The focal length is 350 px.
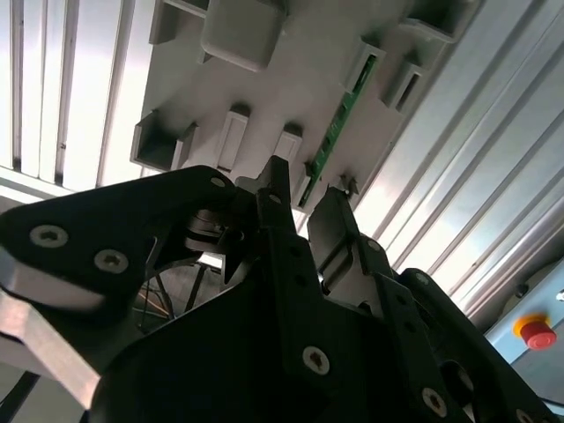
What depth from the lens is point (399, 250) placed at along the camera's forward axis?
1.219ft

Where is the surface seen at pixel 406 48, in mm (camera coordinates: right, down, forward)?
(95, -122, 262)

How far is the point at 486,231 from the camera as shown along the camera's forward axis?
35.3cm

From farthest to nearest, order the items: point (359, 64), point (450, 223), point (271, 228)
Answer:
point (450, 223) → point (359, 64) → point (271, 228)

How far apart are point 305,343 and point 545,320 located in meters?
0.41

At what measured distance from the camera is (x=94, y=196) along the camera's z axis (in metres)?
0.08

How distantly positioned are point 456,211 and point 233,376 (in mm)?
334

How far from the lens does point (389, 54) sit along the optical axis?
10.41 inches

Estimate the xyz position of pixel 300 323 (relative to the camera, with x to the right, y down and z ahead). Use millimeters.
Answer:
(4, 24, 72)

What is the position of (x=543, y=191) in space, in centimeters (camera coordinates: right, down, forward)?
(24.9, -1.6, 32.7)

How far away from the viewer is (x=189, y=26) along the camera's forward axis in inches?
10.18

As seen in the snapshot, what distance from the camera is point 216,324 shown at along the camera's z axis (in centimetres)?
7.2

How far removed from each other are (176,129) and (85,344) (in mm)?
261

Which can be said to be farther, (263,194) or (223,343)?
(263,194)

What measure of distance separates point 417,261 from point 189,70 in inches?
11.56

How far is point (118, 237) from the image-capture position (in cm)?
7.6

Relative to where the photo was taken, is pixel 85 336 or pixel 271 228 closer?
pixel 85 336

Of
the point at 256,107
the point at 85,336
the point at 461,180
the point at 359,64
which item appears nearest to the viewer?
the point at 85,336

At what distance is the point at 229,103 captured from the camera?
0.29m

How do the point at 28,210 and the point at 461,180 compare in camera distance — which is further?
the point at 461,180

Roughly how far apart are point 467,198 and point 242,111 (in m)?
0.23

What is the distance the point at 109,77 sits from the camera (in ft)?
0.95

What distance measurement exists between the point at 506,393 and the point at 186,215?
0.09 metres
